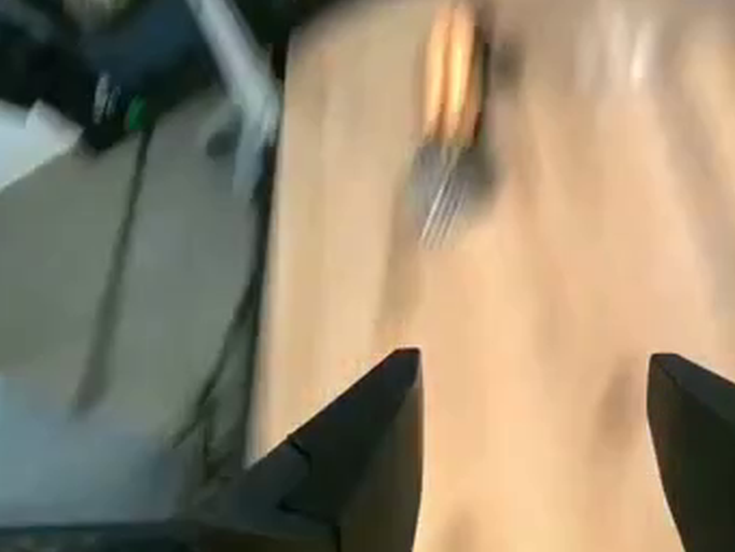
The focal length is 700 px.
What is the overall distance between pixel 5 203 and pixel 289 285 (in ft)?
9.887

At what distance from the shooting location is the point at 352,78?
0.615m

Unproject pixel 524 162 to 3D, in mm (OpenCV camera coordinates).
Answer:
(104, -75, 449)

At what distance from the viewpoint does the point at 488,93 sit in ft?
1.643

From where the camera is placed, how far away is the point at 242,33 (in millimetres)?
669

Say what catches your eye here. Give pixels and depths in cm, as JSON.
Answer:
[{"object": "orange-handled fork", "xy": [449, 108], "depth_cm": 49.6}]

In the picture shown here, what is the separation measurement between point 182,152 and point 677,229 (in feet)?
7.410

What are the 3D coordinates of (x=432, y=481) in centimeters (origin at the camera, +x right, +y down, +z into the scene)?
(3.7, 11.4, 39.0)

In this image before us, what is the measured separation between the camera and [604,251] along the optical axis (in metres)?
0.382

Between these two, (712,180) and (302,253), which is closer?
(712,180)

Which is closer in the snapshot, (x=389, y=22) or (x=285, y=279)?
(x=285, y=279)

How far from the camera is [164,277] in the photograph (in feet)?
7.096

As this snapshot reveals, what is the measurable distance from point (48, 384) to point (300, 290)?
1.996 metres

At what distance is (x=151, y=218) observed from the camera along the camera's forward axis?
2377 millimetres

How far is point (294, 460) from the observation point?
0.071 meters

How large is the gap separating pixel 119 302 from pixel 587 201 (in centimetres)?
204.3

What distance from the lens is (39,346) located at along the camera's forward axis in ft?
7.978

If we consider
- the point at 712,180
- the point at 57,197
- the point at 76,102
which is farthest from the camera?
the point at 57,197
